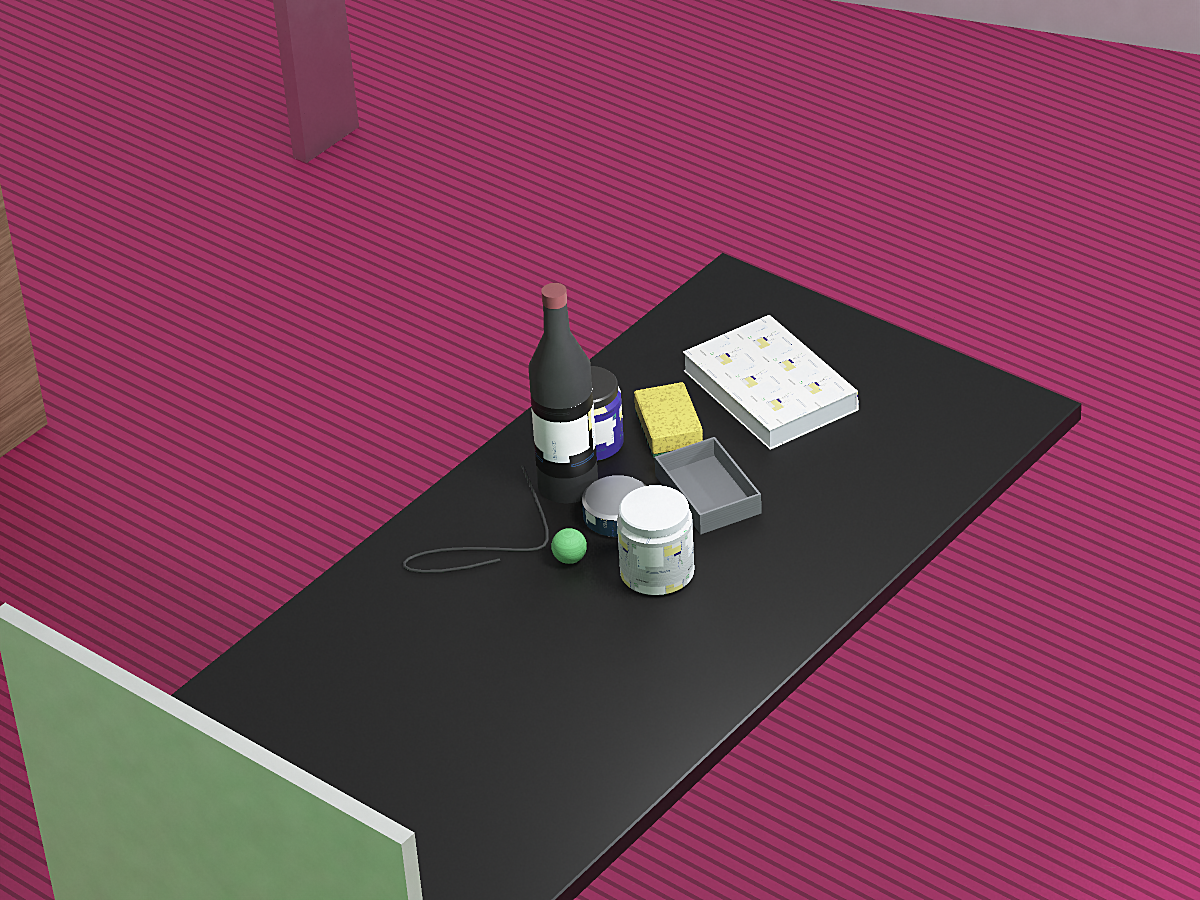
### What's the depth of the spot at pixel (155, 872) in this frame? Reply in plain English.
That's 3.76 m.

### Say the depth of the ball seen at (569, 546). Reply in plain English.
It's roughly 4.09 m from the lens.

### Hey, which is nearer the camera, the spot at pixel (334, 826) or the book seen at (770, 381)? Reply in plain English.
The spot at pixel (334, 826) sits closer.

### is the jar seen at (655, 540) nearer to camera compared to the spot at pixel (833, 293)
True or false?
true

